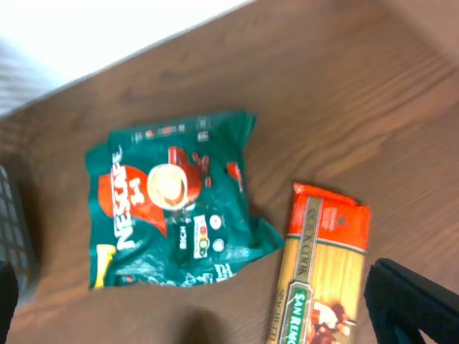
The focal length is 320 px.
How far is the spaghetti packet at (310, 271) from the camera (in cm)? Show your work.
Real size ≈ 8.7 cm
Endpoints: (281, 266), (361, 280)
Size in pixels = sqrt((361 - 281)^2 + (280 - 266)^2) = 81 px
Distance from the camera = focal length * real size / size in pixels = 320 * 8.7 / 81 = 34.4 cm
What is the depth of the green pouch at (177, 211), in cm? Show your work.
Real size ≈ 19.8 cm
Endpoints: (164, 123), (189, 286)
Size in pixels = sqrt((189 - 164)^2 + (286 - 123)^2) = 165 px
Distance from the camera = focal length * real size / size in pixels = 320 * 19.8 / 165 = 38.4 cm
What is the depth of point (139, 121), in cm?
50.2
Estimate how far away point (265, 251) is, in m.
0.340
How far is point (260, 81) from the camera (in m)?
0.497
